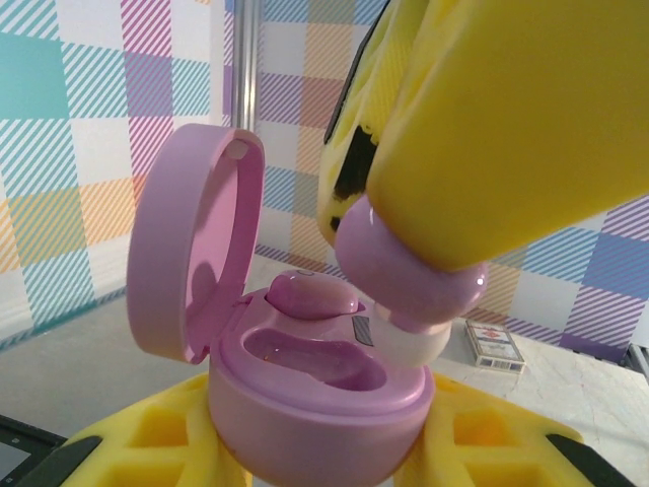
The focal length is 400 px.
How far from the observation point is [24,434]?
1.020 ft

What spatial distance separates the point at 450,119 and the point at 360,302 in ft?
0.204

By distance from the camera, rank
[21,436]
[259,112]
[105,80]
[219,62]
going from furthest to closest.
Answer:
[259,112] → [219,62] → [105,80] → [21,436]

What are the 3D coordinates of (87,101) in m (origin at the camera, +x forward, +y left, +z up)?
(0.517, 0.303, 0.187)

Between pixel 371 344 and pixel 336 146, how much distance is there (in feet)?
0.126

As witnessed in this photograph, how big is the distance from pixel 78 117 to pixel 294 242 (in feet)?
1.481

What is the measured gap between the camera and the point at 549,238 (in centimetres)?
62.7

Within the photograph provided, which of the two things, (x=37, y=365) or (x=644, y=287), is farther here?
(x=644, y=287)

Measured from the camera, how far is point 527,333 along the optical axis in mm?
679

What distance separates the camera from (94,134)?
1.758ft

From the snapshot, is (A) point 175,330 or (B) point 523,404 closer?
(A) point 175,330

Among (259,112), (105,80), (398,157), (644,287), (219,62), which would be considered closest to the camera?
(398,157)

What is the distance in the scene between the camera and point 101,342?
492 mm

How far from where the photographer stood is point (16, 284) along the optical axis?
487 millimetres

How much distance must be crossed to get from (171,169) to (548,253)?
69.4 cm

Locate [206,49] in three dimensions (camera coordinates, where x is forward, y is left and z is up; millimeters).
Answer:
(680, 193, 336)

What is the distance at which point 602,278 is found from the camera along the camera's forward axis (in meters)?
0.609

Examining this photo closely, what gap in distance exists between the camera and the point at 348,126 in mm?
78

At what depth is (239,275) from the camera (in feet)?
0.336

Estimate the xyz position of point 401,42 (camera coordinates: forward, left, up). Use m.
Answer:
(0.071, -0.015, 0.036)

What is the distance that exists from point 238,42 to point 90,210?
40.9cm

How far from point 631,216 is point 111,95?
759 mm

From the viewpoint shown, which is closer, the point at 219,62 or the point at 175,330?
the point at 175,330
